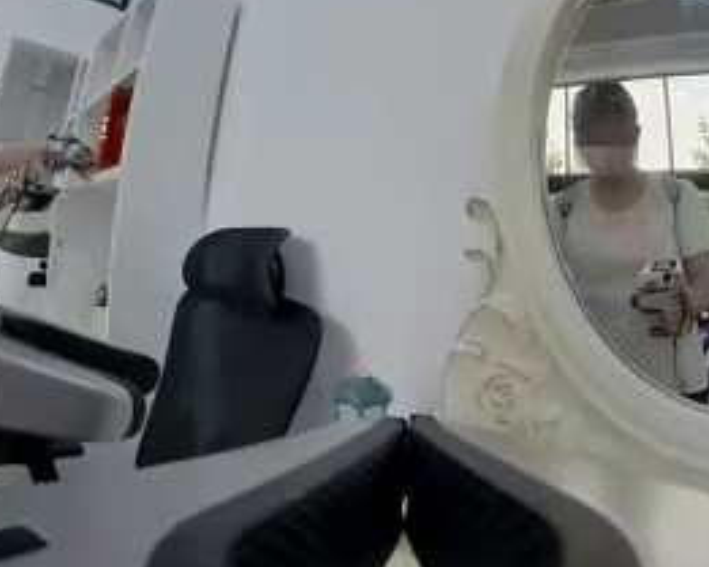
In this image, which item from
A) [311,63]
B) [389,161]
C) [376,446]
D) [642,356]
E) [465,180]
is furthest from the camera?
[311,63]

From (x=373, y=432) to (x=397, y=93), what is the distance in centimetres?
61.7

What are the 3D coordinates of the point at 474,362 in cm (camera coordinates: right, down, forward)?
(14.0, 9.7, 47.7)

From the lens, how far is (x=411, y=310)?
0.636 metres

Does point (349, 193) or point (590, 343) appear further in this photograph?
point (349, 193)

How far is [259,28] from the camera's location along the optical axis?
105.1cm

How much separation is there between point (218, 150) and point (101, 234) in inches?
27.52

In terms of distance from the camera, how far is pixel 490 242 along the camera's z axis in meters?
0.457

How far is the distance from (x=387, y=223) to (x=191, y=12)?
0.972 m

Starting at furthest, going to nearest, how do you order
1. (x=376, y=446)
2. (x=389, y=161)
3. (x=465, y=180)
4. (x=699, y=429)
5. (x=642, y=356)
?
1. (x=389, y=161)
2. (x=465, y=180)
3. (x=642, y=356)
4. (x=699, y=429)
5. (x=376, y=446)

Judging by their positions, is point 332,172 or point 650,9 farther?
point 332,172

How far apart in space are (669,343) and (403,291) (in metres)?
0.392

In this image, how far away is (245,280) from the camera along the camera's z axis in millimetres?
762

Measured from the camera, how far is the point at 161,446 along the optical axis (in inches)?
34.14

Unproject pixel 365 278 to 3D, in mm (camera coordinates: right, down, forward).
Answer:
(18, -9, 715)

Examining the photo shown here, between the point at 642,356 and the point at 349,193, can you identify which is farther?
the point at 349,193

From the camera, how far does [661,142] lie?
35.3cm

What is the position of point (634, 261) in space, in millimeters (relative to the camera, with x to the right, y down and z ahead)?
(294, -15, 373)

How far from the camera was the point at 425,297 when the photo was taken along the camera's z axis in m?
0.604

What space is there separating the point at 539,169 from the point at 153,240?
0.994 m

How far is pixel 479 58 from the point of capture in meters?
0.501

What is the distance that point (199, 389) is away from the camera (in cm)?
84.3

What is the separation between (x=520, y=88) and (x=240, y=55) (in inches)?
39.12
